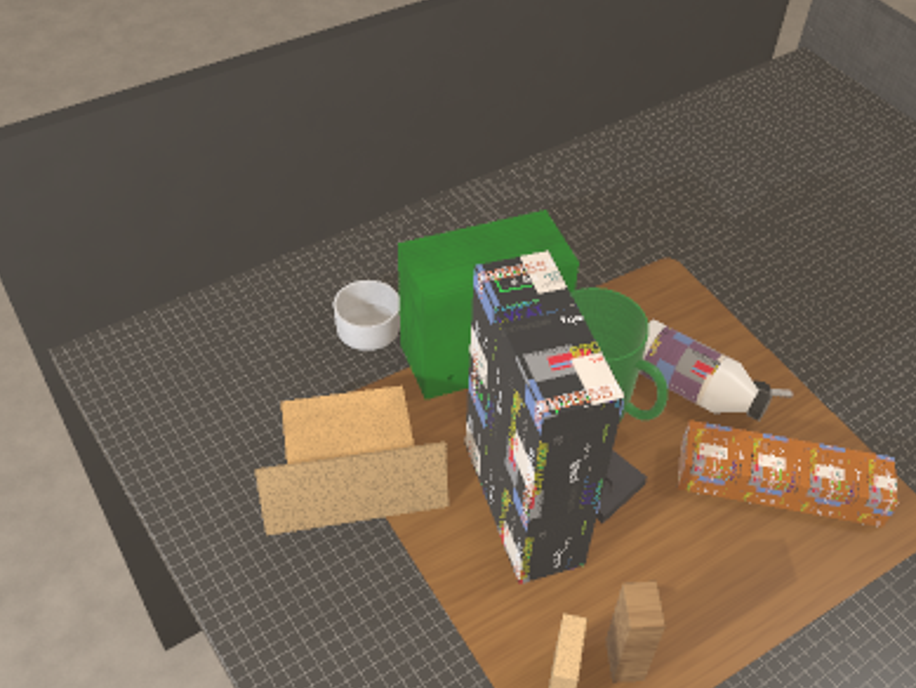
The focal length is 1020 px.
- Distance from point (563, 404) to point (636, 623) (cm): 18.5 cm
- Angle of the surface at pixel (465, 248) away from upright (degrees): 90°
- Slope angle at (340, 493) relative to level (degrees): 73°
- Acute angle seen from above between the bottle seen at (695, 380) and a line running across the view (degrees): 36°
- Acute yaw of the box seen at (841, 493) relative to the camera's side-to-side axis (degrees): 12°
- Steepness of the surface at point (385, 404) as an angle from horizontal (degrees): 0°
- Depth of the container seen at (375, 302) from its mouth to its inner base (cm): 3.4 cm
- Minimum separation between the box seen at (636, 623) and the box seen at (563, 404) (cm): 7.2 cm
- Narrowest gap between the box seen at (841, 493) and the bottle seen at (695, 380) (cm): 3.0 cm
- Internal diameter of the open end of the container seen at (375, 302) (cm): 6.4 cm
